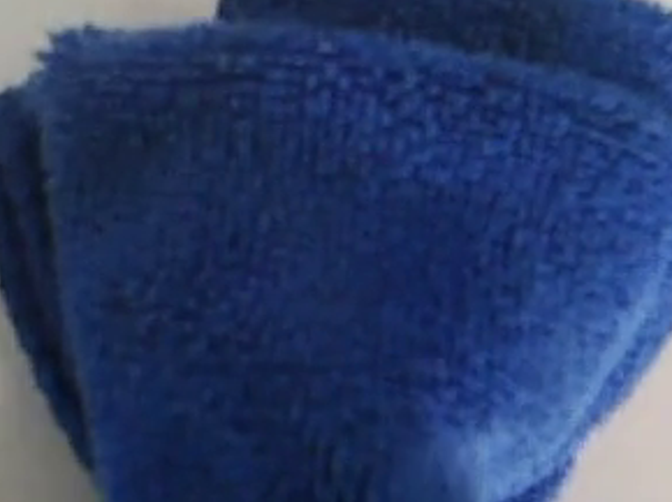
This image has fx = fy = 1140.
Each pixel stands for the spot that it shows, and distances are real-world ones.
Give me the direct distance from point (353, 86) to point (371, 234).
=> 1.2 centimetres.
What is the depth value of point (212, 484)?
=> 8.4 centimetres.
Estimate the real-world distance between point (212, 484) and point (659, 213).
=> 4.5 centimetres.
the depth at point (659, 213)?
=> 9.9 centimetres.
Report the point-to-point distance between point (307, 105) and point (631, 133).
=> 2.8 centimetres.
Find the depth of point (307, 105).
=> 8.8 centimetres.
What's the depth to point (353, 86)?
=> 8.9 centimetres.
